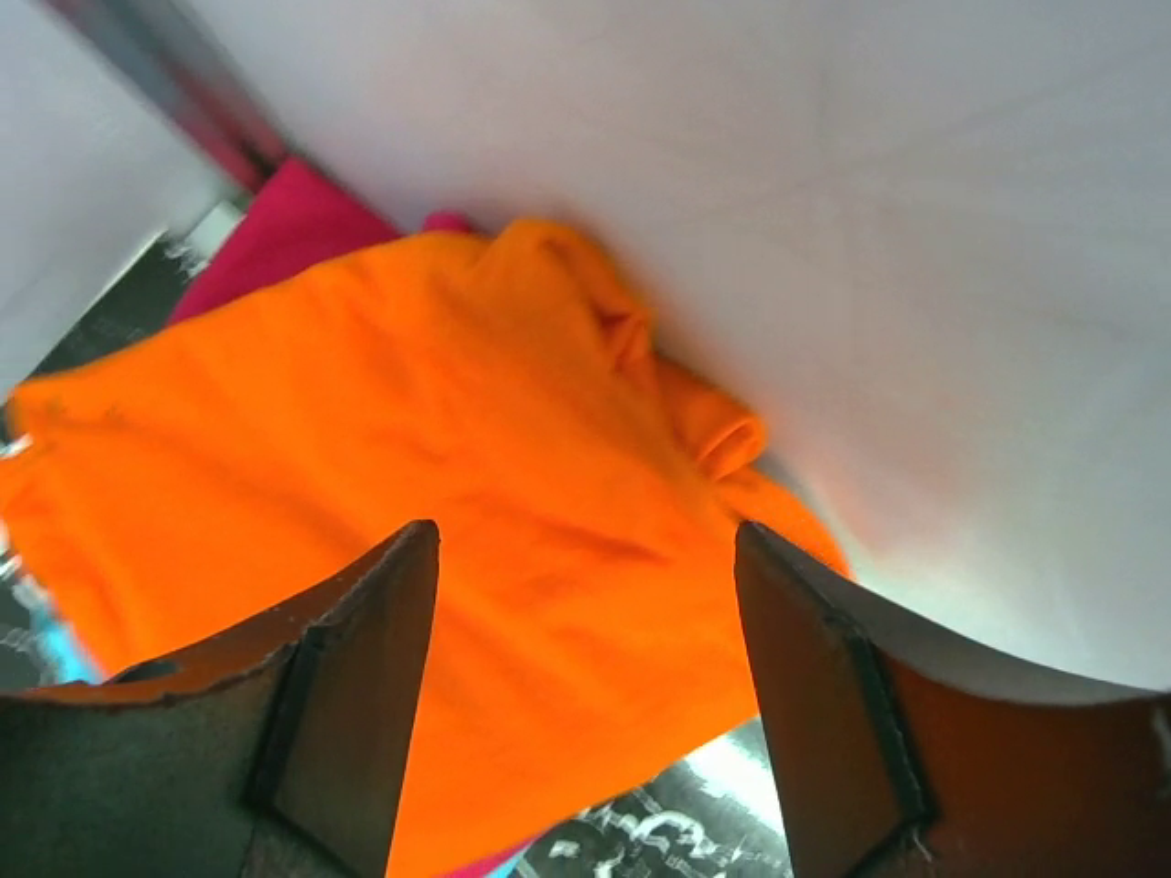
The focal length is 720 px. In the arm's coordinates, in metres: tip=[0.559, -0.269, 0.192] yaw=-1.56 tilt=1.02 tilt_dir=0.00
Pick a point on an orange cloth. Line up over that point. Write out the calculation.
Orange cloth: at (588, 577)
Spot straight below the gripper: (586, 545)
Error right in the picture: about 0.001 m
Error up in the picture: about -0.010 m
Picture right, in the arm's axes = (cos(yaw), sin(yaw)) = (cos(-1.56), sin(-1.56)) = (0.011, -1.000)
Picture up, in the arm's axes = (-sin(yaw), cos(yaw)) = (1.000, 0.011)
Move = error right * picture right + error up * picture up = 0.001 * (0.011, -1.000) + (-0.010) * (1.000, 0.011) = (-0.010, -0.001) m
New position = tip + move = (0.559, -0.269) + (-0.010, -0.001) = (0.549, -0.270) m
Distance to move = sqrt((-0.010)^2 + (-0.001)^2) = 0.010 m
Lined up before the move (within 0.02 m)? 0.010 < 0.02, so yes
